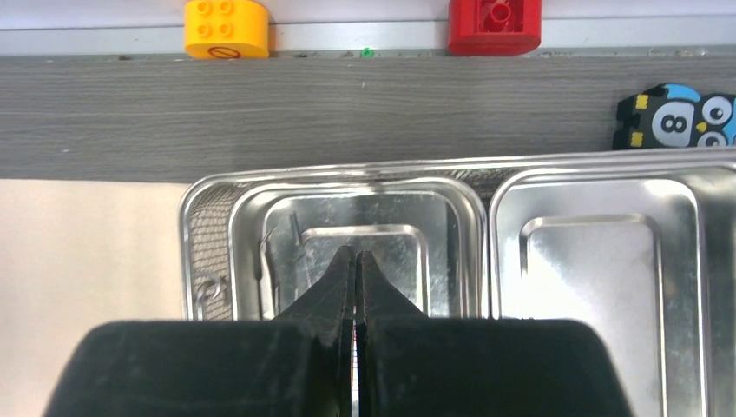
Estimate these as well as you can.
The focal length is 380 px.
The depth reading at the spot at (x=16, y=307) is 0.30m.
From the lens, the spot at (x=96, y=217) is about 0.29m away.
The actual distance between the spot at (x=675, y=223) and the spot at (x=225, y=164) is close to 0.32m.
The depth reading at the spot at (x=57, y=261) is 0.30m.
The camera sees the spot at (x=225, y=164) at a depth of 0.29m.
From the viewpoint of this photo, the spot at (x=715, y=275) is 0.25m away.
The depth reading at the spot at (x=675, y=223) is 0.25m.
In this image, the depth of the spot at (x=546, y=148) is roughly 0.27m.
